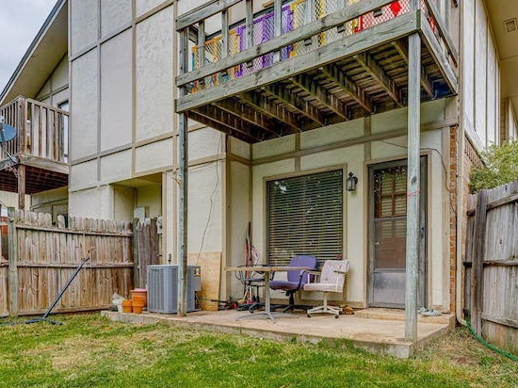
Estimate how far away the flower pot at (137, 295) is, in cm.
606.2
